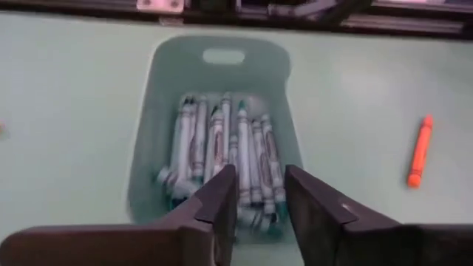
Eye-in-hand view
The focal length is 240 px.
1. Given the gripper's current pointing direction, how far ahead of the fingertips is the orange crayon at (414, 177) (centimeters)? Leave out the unit.
9.3
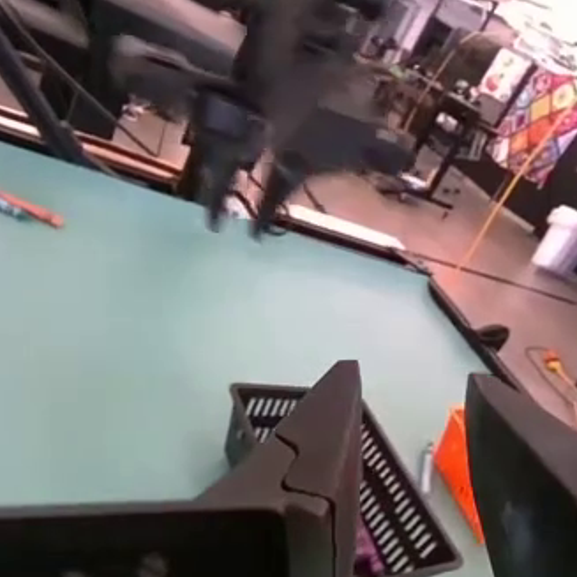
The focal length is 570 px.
2. Given the gripper's current pointing direction, how far ahead of the fingertips is the black bin at (417, 551) (centimeters)? Leave out the unit.
18.8
